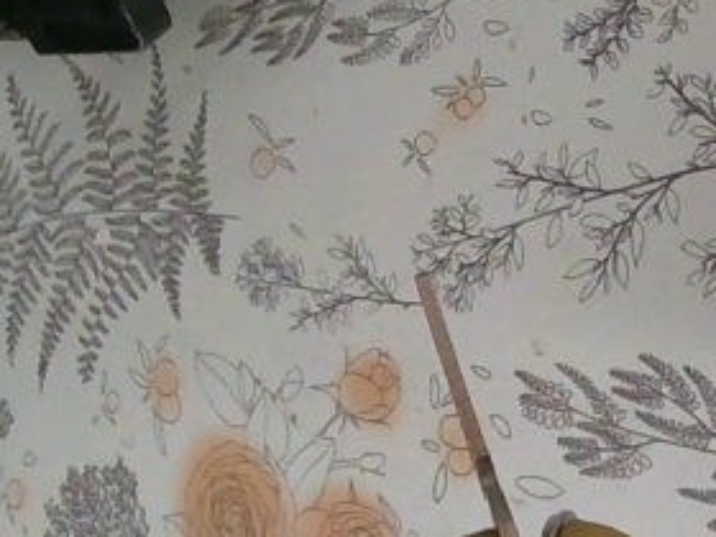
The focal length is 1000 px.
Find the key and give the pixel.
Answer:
(466, 415)

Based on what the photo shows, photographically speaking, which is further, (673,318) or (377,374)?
(377,374)

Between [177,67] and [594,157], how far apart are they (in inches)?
5.29

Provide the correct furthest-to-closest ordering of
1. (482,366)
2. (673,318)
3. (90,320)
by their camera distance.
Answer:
1. (90,320)
2. (482,366)
3. (673,318)

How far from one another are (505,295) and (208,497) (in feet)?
0.35

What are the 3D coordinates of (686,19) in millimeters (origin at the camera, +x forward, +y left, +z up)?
(183, -63, 48)

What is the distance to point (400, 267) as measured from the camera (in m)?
0.23

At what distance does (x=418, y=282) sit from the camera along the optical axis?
0.733ft

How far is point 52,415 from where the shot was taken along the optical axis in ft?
1.05

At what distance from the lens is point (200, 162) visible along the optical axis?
0.907 ft

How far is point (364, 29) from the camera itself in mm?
238

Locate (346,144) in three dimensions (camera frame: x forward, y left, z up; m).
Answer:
(0.242, 0.002, 0.030)

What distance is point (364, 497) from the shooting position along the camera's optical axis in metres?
0.24

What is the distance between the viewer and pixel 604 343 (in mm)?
195

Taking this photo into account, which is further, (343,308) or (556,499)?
(343,308)

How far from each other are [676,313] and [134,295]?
164mm

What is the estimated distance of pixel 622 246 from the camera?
19.2 centimetres

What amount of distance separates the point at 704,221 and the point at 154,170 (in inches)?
6.45
